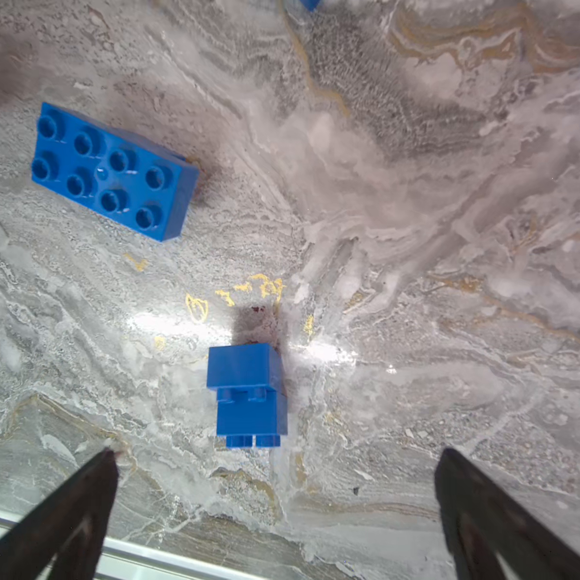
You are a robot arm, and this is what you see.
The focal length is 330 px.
Q1. How far ahead of the fingertips is the small blue brick at x=243, y=369, measured along the gripper's pointing direction in centimetres?
A1. Roughly 6.3 centimeters.

